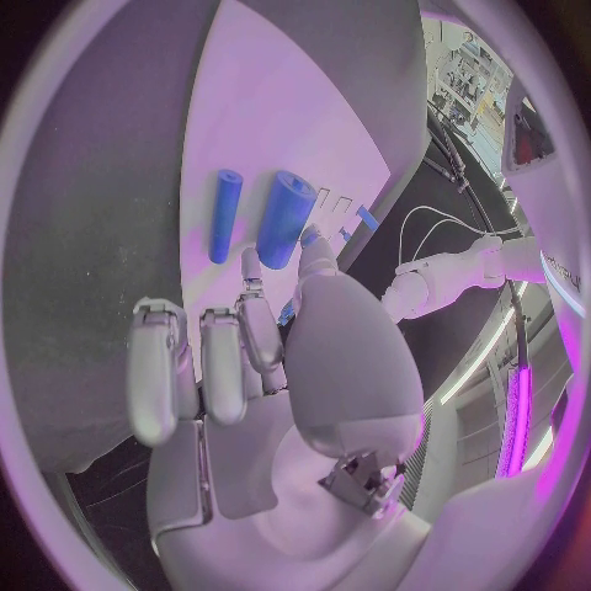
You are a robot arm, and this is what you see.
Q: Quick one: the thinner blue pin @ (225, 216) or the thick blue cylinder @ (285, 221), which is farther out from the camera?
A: the thick blue cylinder
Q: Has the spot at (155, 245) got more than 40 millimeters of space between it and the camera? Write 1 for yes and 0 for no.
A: 1
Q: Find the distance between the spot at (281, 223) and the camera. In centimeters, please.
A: approximately 11.6 centimeters
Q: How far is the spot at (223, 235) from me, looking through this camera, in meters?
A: approximately 0.095 meters
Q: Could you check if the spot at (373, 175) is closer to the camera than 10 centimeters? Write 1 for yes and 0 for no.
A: 0
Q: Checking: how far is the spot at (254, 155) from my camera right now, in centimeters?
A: approximately 8.8 centimeters
